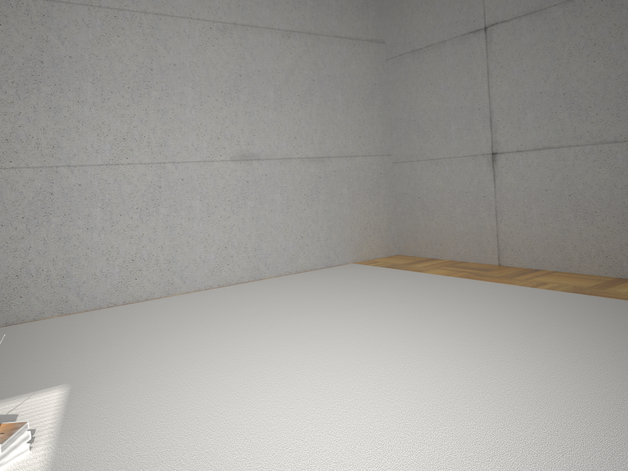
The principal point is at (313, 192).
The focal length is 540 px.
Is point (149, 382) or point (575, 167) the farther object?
point (575, 167)

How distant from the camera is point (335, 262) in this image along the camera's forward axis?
5.89m

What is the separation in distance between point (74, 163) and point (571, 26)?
4267 millimetres

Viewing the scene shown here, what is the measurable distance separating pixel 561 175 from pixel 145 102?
12.1 ft

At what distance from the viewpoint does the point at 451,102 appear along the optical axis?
18.5ft

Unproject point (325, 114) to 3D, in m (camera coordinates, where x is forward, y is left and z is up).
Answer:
(5.86, -0.13, 0.83)

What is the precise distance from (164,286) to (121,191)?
92 cm

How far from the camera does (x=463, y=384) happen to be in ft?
7.82

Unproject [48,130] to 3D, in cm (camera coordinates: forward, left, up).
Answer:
(428, 209, 49)

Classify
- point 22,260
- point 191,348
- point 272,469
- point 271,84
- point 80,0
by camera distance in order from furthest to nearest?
1. point 271,84
2. point 80,0
3. point 22,260
4. point 191,348
5. point 272,469

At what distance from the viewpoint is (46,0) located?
429 centimetres

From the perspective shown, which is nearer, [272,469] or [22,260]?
[272,469]

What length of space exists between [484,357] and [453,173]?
10.5 feet

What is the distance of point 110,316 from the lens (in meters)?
4.18

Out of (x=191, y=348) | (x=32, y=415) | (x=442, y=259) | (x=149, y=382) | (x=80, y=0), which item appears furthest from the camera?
(x=442, y=259)

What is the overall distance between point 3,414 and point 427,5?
5.24 meters

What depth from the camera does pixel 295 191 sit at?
18.4ft

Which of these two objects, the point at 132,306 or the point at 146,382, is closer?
the point at 146,382

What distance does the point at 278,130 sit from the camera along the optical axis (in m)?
5.51

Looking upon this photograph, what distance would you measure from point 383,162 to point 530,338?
11.7ft

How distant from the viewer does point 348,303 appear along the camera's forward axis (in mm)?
4074

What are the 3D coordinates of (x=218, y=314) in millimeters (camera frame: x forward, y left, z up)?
(3990, 706, -904)

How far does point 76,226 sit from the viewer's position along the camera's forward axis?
4.38 m
